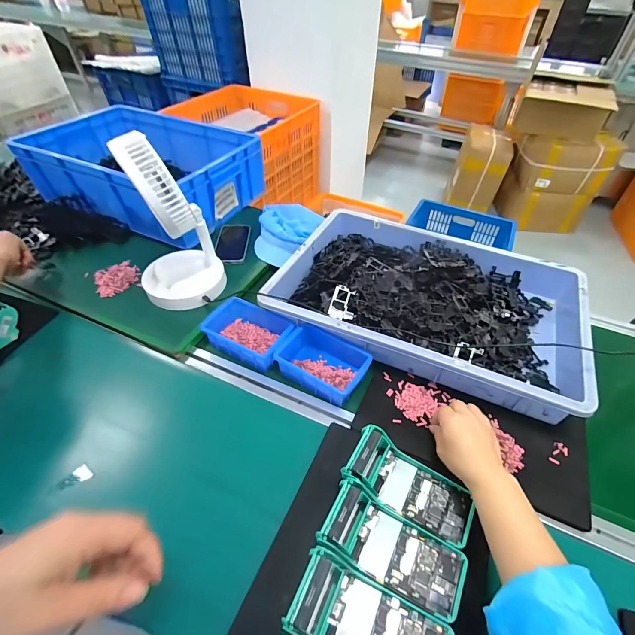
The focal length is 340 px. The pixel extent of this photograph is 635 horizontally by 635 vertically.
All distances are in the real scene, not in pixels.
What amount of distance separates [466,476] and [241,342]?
425 mm

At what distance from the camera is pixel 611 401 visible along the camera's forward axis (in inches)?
29.83

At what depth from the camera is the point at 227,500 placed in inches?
24.82

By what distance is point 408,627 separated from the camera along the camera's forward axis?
1.081 ft

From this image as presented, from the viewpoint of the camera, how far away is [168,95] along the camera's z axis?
67.13 inches

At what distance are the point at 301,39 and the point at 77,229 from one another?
124.6 cm

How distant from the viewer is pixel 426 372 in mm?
545

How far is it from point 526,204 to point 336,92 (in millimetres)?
1319

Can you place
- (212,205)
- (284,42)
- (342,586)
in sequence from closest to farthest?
(342,586) → (212,205) → (284,42)

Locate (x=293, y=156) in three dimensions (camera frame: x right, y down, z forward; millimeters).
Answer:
(-92, -630, 1384)

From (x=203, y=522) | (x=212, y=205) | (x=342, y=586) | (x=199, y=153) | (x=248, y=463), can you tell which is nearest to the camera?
(x=342, y=586)

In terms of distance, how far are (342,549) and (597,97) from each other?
2.322m

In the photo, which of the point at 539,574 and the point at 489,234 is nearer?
the point at 539,574

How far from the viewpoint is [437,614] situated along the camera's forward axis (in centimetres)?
33.6

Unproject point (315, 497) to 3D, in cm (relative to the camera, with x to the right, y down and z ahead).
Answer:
(-0.2, 24.3, 43.7)

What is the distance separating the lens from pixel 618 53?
75.76 inches

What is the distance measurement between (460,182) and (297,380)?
2109 millimetres

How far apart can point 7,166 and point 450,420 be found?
48.54 inches

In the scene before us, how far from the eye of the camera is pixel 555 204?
200.5cm

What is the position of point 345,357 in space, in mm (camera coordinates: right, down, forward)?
(53, 77, 611)

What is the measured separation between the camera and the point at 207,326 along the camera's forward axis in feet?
2.004

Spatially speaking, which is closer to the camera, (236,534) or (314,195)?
(236,534)
